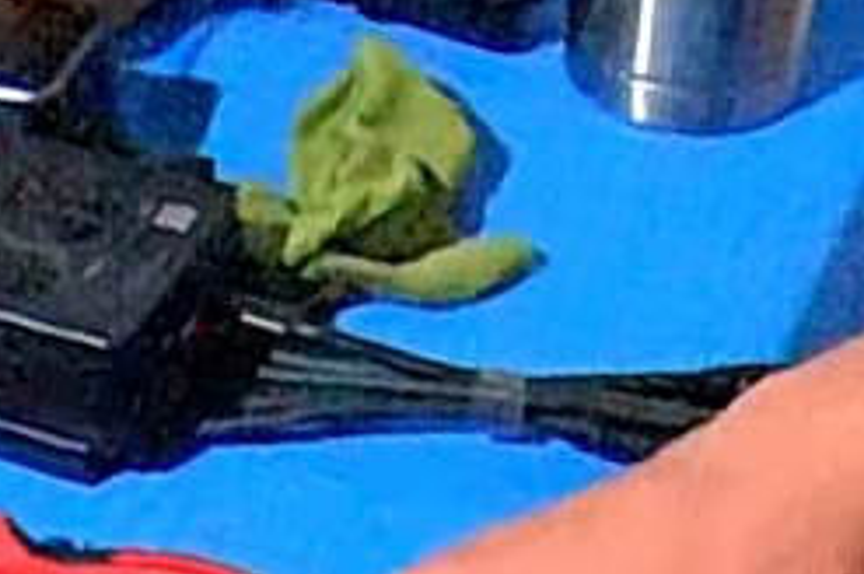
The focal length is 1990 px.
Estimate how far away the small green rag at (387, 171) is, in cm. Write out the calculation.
Opposite edges: (312, 93), (521, 283)
True size ≈ 8.5 cm
Apparent size = √((521 − 312)² + (283 − 93)²) = 282 px
Depth = focal length × true size / apparent size = 1990 × 8.5 / 282 = 60.0 cm
